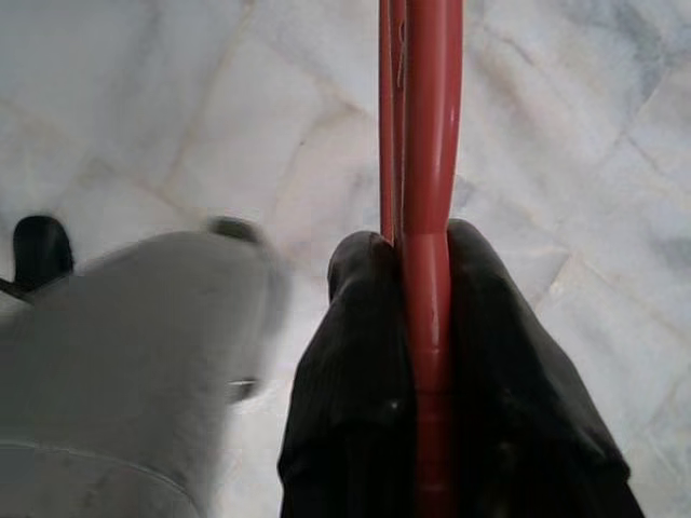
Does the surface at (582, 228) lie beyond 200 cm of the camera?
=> nope
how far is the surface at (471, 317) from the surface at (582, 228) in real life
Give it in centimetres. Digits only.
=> 70.9
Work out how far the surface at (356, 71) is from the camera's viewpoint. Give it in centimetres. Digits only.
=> 60.3
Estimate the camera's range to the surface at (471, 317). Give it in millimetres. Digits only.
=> 64
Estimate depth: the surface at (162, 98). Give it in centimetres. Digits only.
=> 58.1
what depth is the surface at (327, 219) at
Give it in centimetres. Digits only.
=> 62.0
